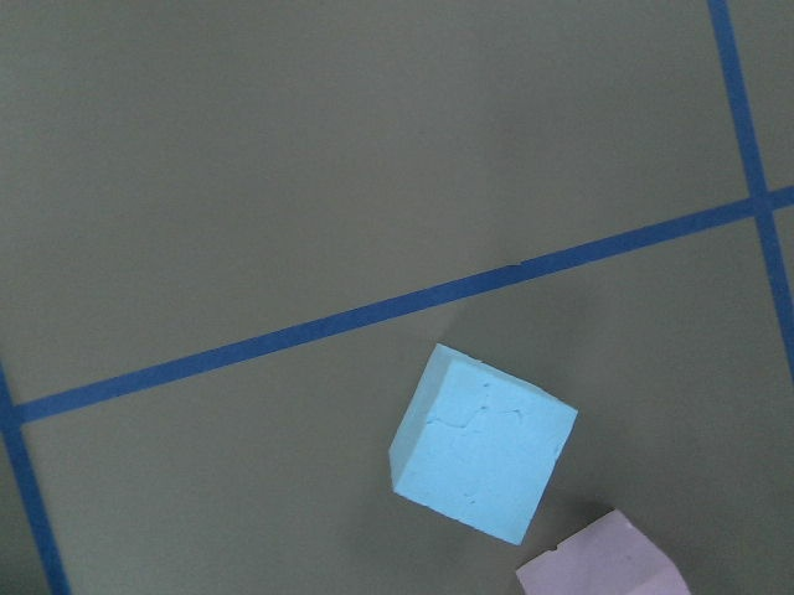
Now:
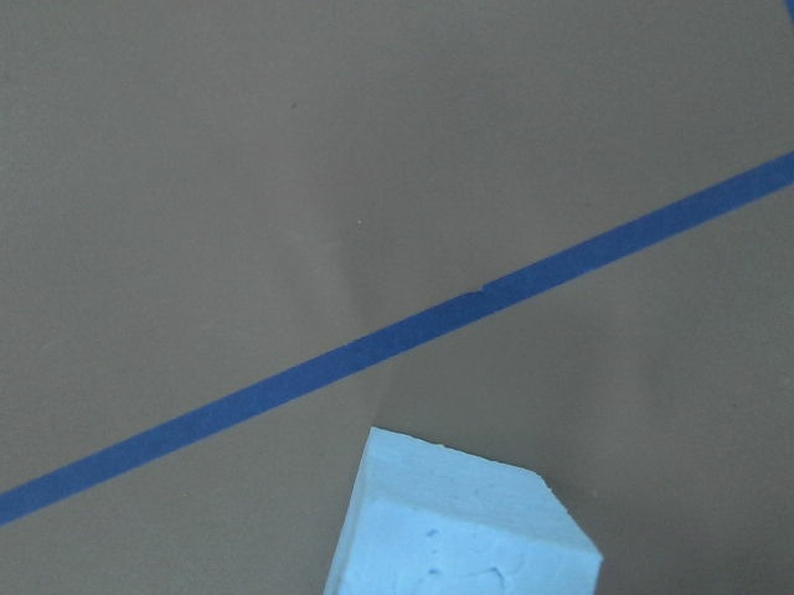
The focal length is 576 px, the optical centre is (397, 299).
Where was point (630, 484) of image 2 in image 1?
[597, 402]
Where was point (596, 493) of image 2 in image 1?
[574, 406]
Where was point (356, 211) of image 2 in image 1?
[447, 204]
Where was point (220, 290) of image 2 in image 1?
[354, 242]
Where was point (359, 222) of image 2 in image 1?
[448, 211]
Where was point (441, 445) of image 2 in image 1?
[480, 360]
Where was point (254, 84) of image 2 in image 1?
[395, 116]
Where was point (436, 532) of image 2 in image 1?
[488, 384]
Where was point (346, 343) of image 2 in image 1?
[429, 287]
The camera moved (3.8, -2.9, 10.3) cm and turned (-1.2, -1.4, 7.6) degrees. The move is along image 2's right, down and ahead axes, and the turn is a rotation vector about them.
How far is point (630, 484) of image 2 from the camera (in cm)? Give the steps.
Match in image 1: (597, 402)
Lens distortion: small
Without the rotation = (597, 402) rotated by (1.2, 1.4, -7.6) degrees = (623, 362)
Parallax in y = 362 - 484 = -122 px
Pixels from centre = 362 - 299 = 63 px
Depth = (focal length × move down - pixels from centre × move ahead) / parallax = (576 × (-2.9) - 63 × 10.3) / (-122) = (-1670.4 - 648.9) / (-122) = -2319.3 / (-122) = 19.0 cm
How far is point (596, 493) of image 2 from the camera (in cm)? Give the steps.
Match in image 1: (574, 406)
Lens distortion: small
Without the rotation = (574, 406) rotated by (1.2, 1.4, -7.6) degrees = (601, 369)
Parallax in y = 369 - 493 = -124 px
Pixels from centre = 369 - 299 = 70 px
Depth = (focal length × move down - pixels from centre × move ahead) / parallax = (576 × (-2.9) - 70 × 10.3) / (-124) = (-1670.4 - 721) / (-124) = -2391.4 / (-124) = 19.3 cm
